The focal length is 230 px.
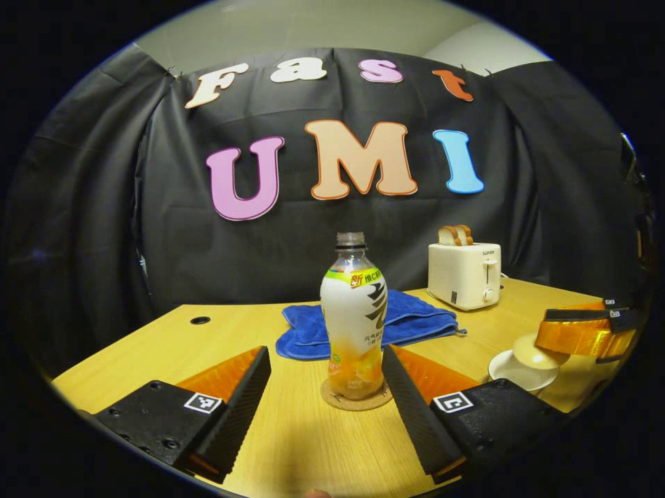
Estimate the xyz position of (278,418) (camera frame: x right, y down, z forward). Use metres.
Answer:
(-0.058, 0.211, 0.170)

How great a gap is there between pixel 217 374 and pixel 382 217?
67.7 centimetres

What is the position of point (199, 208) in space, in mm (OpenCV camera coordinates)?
(-455, -160, 650)

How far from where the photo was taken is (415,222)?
0.723 meters

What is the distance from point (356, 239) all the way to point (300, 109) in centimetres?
76.1

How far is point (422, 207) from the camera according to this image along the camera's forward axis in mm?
722

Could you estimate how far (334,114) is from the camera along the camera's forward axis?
0.671 meters

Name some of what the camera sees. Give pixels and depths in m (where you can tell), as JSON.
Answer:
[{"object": "water bottle", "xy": [354, 318]}, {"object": "teacup", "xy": [521, 370]}, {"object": "coaster", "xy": [357, 405], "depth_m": 0.186}]

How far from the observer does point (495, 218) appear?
2.243 feet

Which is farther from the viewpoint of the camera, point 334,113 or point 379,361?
point 334,113

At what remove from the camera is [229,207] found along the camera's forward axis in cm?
66.2

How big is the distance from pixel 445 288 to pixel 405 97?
34.64 inches

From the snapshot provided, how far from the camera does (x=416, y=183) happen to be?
2.361 feet

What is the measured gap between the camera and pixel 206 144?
2.164 ft

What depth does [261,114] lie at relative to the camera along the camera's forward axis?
662 mm

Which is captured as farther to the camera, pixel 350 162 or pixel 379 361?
pixel 350 162

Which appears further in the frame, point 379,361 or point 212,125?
point 212,125

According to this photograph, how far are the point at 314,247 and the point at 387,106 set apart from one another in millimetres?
705
